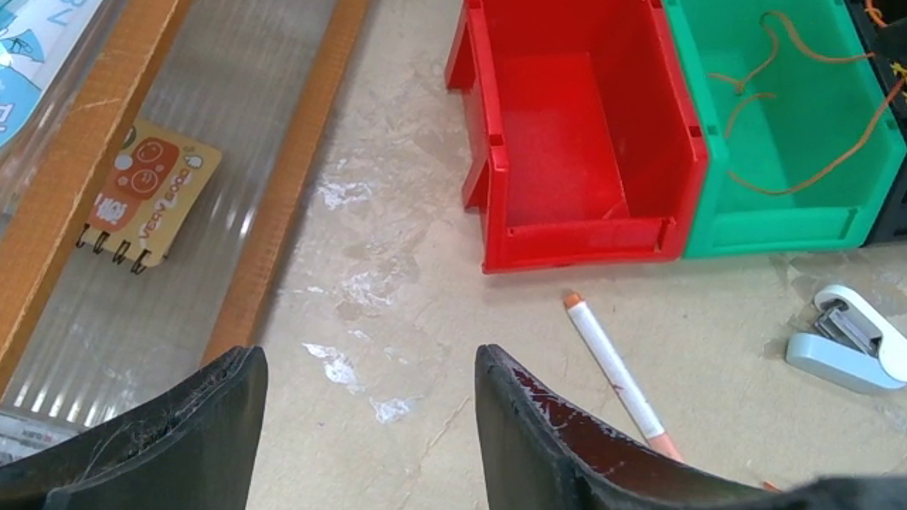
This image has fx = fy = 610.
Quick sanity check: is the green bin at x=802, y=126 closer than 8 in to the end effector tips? No.
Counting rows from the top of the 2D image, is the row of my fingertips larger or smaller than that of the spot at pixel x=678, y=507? Smaller.
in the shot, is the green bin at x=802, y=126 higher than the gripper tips Yes.
